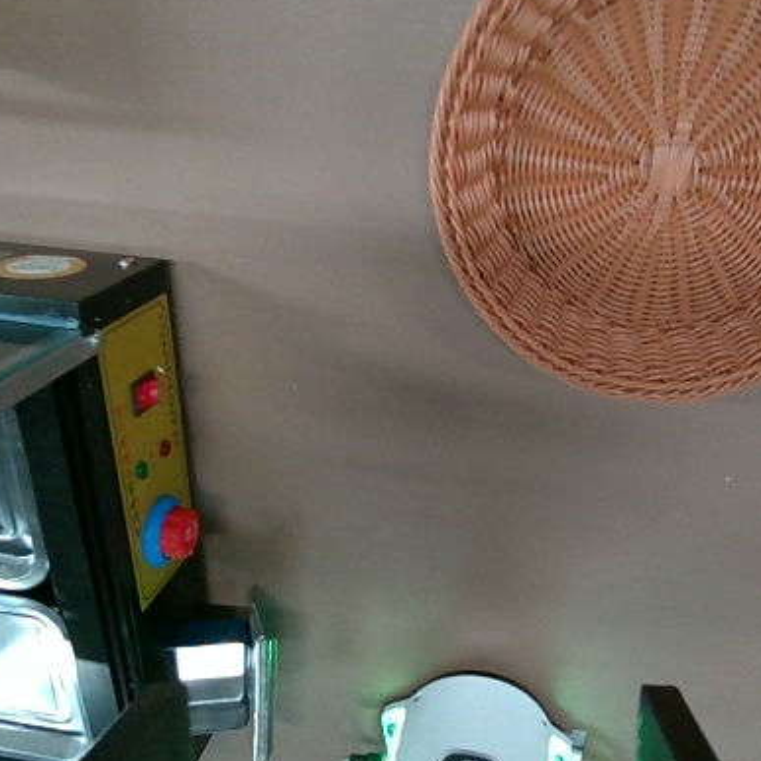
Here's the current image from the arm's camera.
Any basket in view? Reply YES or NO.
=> YES.
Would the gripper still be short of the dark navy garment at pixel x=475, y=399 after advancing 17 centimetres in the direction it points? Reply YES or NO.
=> Not found.
